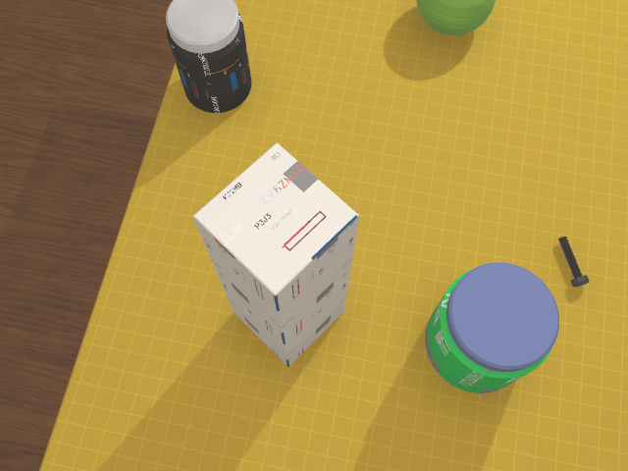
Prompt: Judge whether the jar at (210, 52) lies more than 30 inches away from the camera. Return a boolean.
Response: false

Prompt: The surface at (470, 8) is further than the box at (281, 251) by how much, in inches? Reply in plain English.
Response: The distance from the camera to the surface at (470, 8) minus the distance to the box at (281, 251) comes out to 10.5 inches.

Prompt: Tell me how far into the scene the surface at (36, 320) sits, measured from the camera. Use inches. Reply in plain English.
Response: Looking through the camera, the surface at (36, 320) is about 50.2 inches away.

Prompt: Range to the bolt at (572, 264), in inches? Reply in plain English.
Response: The camera depth at the bolt at (572, 264) is 23.9 inches.

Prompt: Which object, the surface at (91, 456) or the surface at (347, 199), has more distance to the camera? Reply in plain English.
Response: Of the surface at (91, 456) and the surface at (347, 199), the one sitting further away is the surface at (347, 199).

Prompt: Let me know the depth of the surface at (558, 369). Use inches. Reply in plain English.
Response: The camera depth at the surface at (558, 369) is 23.0 inches.

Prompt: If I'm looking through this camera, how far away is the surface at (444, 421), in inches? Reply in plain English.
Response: The depth of the surface at (444, 421) is 22.3 inches.

